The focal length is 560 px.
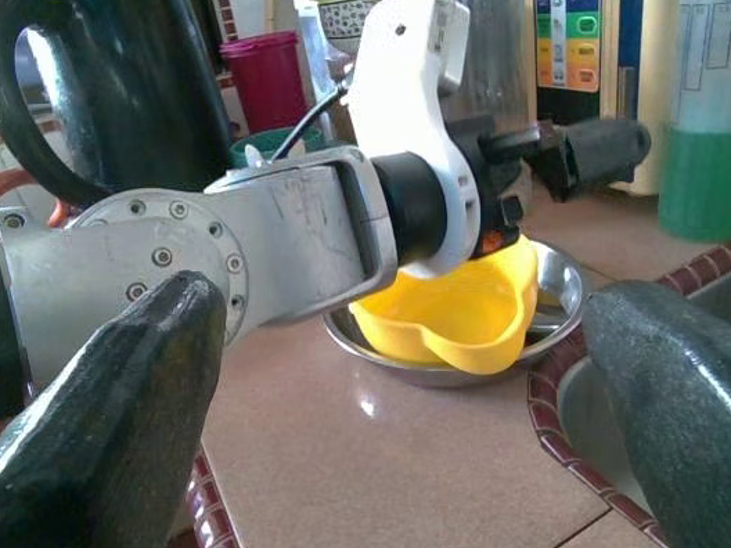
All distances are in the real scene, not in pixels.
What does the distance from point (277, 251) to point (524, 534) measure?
0.160 m

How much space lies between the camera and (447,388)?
31.8 centimetres

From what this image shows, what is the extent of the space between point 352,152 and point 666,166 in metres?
0.314

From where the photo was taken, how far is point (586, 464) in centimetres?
26.1

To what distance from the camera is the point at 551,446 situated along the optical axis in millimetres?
271

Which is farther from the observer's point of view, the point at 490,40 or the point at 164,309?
the point at 490,40

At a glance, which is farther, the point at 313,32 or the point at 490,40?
the point at 313,32

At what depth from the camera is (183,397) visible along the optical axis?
80mm

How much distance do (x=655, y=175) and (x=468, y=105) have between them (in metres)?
0.154

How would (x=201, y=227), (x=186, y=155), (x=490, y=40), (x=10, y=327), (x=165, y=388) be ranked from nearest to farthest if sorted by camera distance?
1. (x=165, y=388)
2. (x=10, y=327)
3. (x=201, y=227)
4. (x=490, y=40)
5. (x=186, y=155)

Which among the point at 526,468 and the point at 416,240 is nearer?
the point at 416,240

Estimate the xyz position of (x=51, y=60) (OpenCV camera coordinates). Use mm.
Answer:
(-255, -174, 443)

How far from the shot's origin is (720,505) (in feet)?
0.218

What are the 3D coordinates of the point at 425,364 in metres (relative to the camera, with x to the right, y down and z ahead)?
(0.033, 0.050, 0.306)

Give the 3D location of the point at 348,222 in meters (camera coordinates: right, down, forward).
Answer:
(-0.006, -0.018, 0.193)

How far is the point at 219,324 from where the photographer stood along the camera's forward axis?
10.0cm

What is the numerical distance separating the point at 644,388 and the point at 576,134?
0.177 metres

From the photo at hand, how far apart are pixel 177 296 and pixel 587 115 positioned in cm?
44.7

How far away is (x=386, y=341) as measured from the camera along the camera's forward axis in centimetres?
31.0

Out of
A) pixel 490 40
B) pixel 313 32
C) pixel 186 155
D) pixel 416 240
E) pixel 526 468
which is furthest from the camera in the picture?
pixel 313 32

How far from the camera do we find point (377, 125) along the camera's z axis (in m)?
0.225

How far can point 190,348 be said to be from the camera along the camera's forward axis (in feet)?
0.270

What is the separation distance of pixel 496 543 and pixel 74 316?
0.186m
